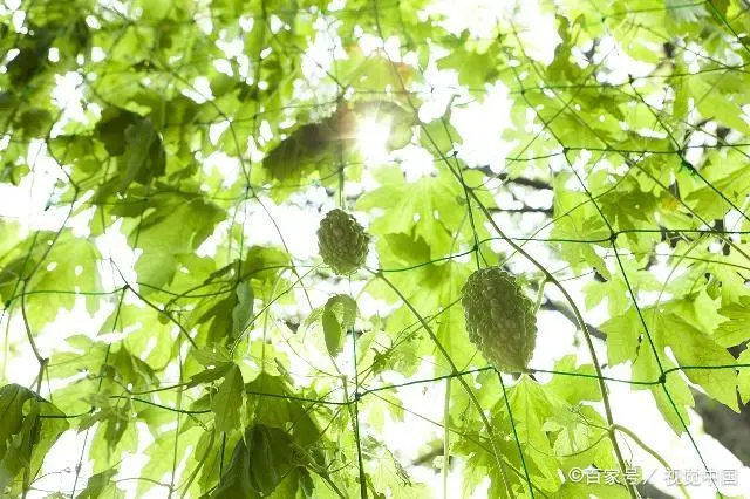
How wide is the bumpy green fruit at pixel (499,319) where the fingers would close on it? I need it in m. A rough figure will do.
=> 0.07 m
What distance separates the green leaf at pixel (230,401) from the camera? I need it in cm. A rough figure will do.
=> 103 cm
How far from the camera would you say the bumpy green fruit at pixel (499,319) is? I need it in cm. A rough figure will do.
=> 103 cm
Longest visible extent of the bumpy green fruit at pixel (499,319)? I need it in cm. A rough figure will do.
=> 11 cm
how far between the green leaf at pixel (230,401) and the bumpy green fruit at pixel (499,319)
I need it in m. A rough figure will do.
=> 0.28 m
